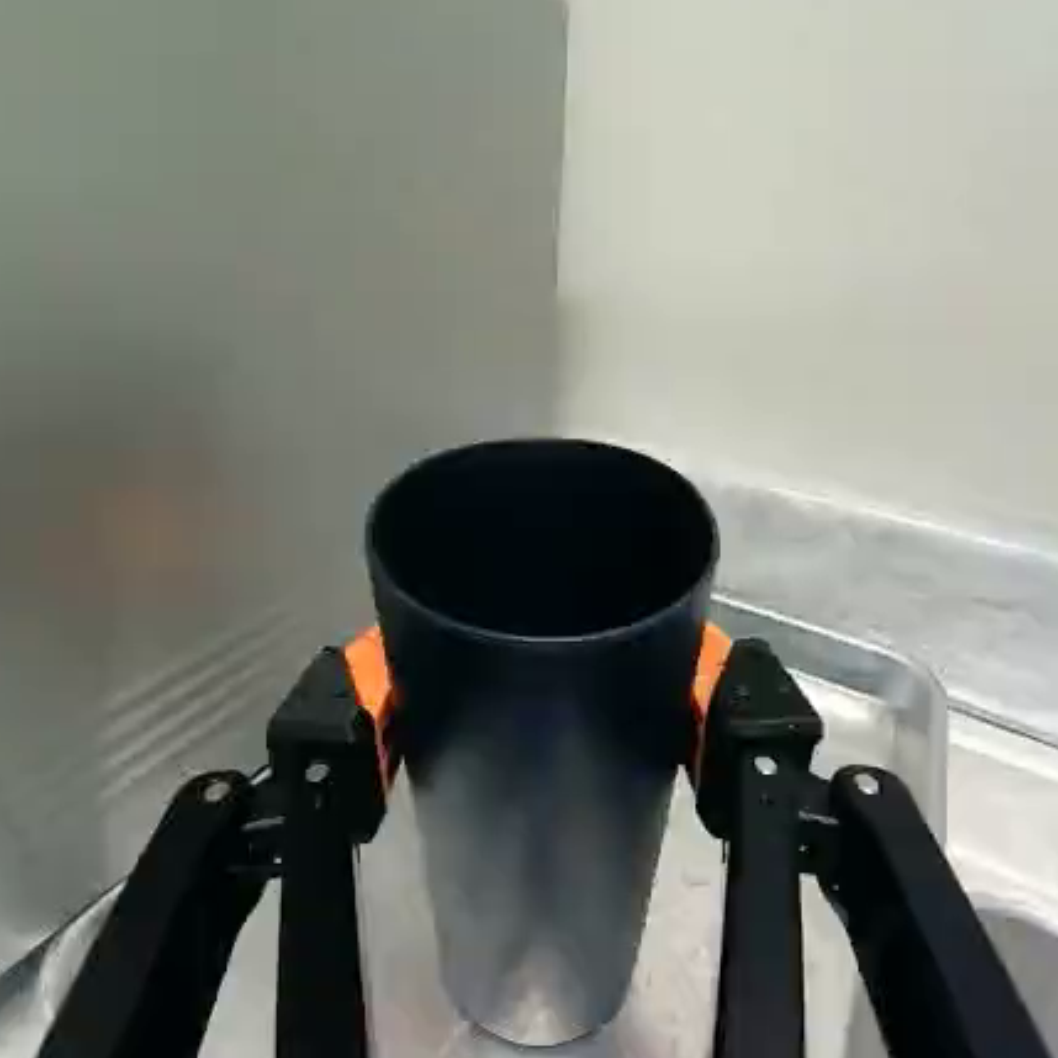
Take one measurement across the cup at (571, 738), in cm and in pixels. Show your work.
Actual size ≈ 17.4 cm
Edge pixels: (525, 439), (614, 1012)
Apparent size = √((614 − 525)² + (1012 − 439)²) = 580 px
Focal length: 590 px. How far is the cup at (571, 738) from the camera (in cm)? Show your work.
Depth = focal length × actual size ÷ apparent size = 590 × 17.4 ÷ 580 = 17.7 cm
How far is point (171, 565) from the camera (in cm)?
18.2
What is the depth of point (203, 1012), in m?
0.101
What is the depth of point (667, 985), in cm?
19.8
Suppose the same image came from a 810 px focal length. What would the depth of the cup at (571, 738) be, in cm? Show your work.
Depth = focal length × actual size ÷ apparent size = 810 × 17.4 ÷ 580 = 24.3 cm
